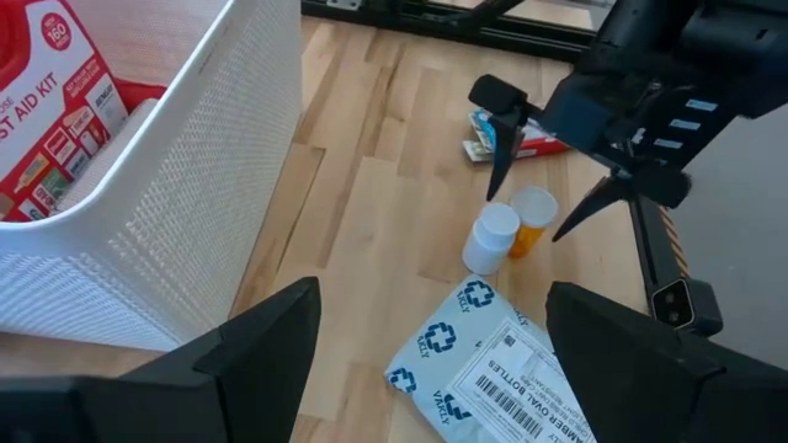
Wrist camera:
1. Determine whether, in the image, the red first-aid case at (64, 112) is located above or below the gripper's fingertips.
above
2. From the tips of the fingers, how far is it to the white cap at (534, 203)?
31.0 cm
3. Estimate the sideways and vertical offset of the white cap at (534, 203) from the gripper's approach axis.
12.4 cm right, 5.8 cm down
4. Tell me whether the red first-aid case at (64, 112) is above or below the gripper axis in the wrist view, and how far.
2.9 cm up
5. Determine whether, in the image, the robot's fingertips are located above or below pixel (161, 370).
above
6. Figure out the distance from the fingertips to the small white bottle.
26.5 cm
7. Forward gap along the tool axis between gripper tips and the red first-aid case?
28.2 cm
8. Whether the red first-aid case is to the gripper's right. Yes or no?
no
